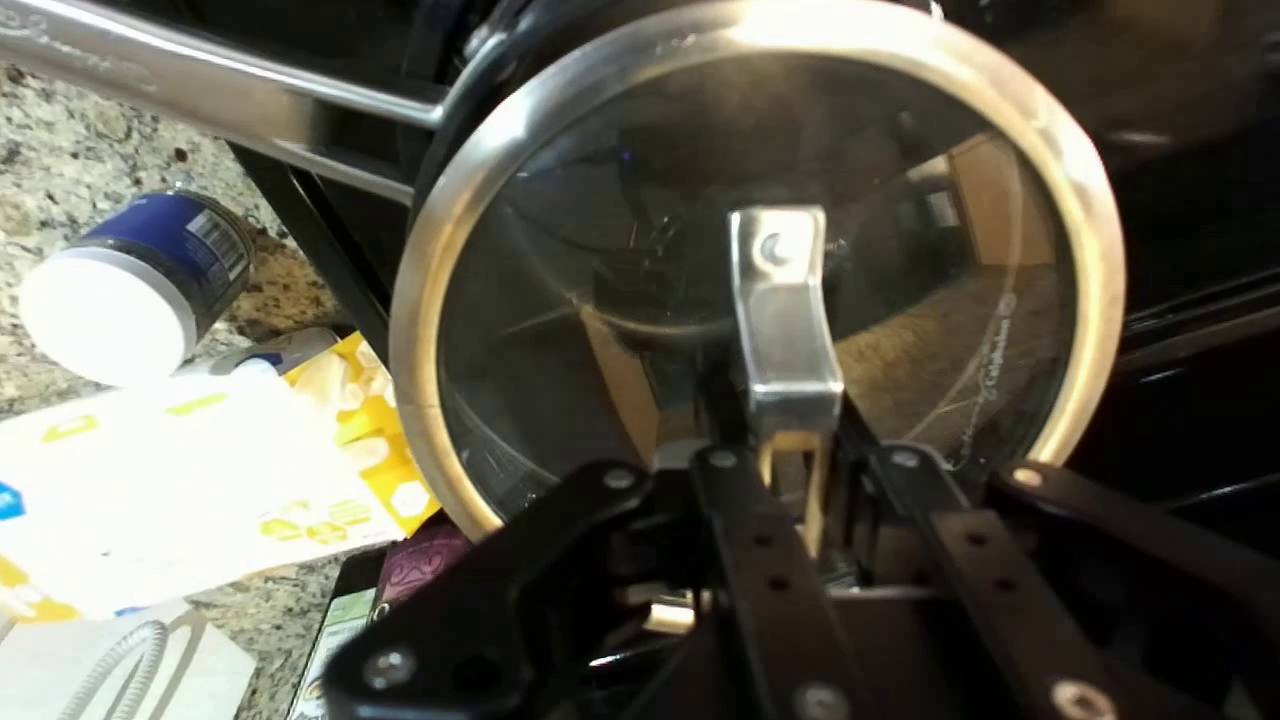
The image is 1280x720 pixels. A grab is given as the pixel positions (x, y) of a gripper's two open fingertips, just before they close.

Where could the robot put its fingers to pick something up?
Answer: [[50, 222], [221, 353]]

